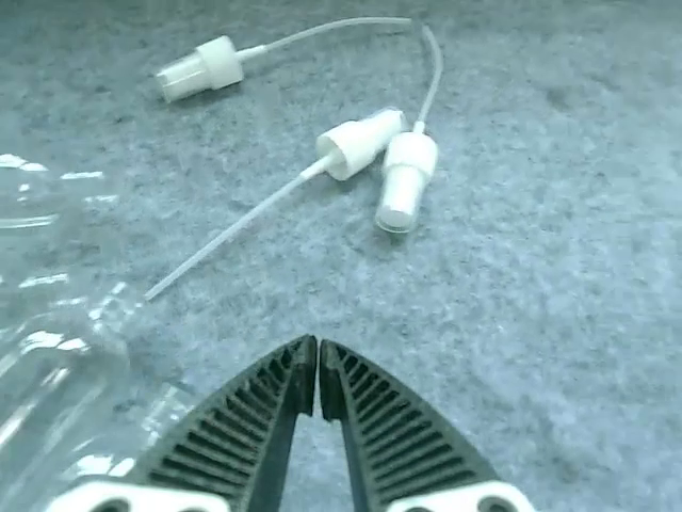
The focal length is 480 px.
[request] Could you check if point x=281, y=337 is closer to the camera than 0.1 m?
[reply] no
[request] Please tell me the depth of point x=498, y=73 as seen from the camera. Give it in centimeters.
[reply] about 26.8 cm
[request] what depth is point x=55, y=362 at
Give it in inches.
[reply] about 7.0 in
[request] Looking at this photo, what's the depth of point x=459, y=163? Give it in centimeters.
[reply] about 23.2 cm
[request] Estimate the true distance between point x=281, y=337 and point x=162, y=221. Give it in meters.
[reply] about 0.078 m
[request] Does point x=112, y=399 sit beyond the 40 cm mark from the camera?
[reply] no
